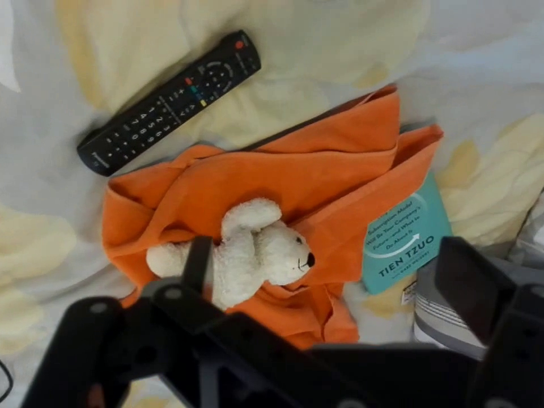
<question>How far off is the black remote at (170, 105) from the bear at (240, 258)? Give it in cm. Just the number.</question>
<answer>18.1</answer>
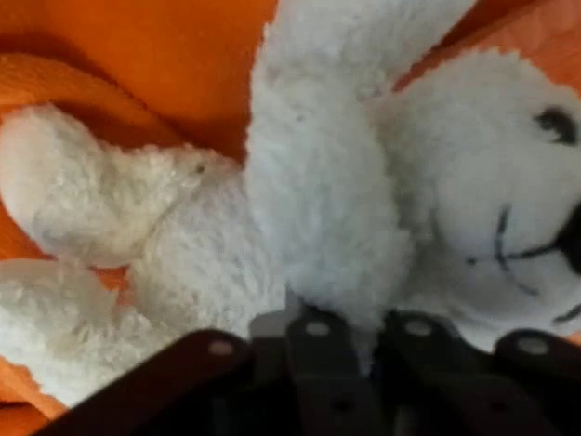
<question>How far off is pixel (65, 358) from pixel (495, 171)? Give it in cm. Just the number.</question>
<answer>12.1</answer>
